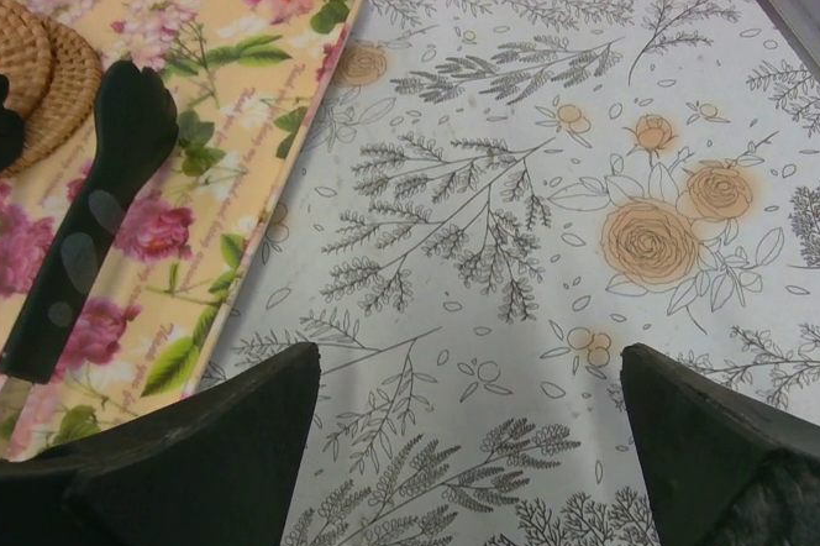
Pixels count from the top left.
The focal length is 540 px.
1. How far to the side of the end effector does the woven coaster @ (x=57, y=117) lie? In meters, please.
That's 0.181 m left.
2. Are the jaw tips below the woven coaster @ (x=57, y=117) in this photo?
Yes.
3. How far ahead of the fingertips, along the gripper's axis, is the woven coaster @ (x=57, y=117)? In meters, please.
That'd be 0.125 m.
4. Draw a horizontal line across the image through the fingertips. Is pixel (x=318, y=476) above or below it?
In the image, pixel (x=318, y=476) is below the fingertips.
